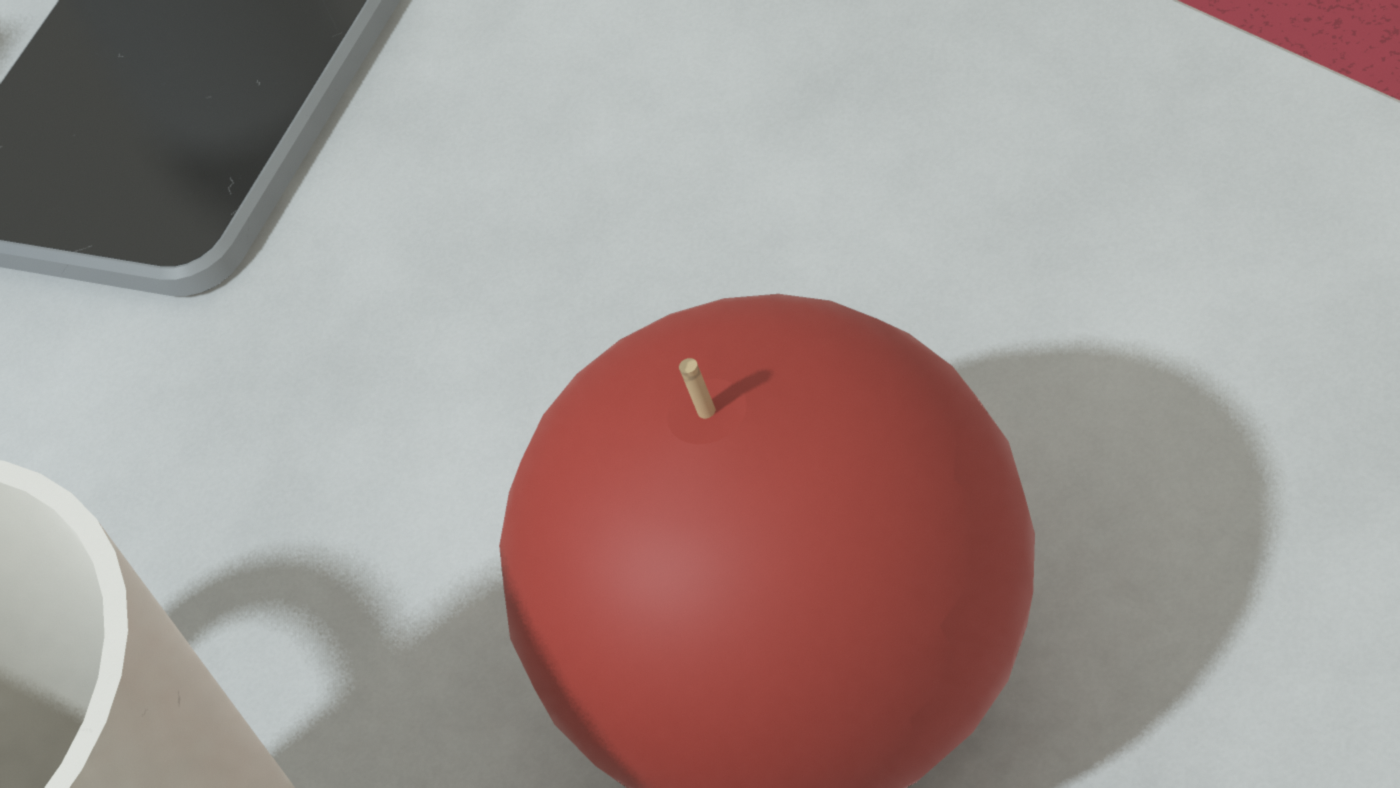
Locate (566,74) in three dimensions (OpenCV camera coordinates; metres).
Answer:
(-0.026, -0.063, 0.517)

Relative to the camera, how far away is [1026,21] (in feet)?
1.620

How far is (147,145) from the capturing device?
52.3 centimetres

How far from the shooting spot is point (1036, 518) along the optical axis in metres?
0.423

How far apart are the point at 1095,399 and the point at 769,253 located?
7.1cm

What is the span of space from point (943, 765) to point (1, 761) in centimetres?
14.2

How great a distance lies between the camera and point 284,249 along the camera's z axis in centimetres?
50.6

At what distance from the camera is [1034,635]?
0.409m

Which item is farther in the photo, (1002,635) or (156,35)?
(156,35)

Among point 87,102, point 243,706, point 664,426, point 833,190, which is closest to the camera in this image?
point 664,426

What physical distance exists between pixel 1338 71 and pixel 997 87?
1.106 metres

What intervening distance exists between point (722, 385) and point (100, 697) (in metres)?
0.098

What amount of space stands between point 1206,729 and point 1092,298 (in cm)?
8.8

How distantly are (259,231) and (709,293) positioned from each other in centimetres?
9.6

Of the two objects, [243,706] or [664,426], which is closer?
[664,426]

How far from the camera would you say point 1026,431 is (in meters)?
0.434

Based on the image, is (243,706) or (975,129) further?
(975,129)

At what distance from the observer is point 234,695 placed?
0.442 m

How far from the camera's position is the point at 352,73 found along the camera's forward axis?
530 millimetres

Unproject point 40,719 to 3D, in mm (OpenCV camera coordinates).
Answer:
(-98, 48, 385)

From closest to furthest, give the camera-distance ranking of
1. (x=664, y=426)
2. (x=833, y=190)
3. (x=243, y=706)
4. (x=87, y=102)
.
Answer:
(x=664, y=426) → (x=243, y=706) → (x=833, y=190) → (x=87, y=102)

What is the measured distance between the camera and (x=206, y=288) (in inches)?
19.77

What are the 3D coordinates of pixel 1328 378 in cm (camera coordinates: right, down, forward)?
(10.3, -0.3, 42.6)
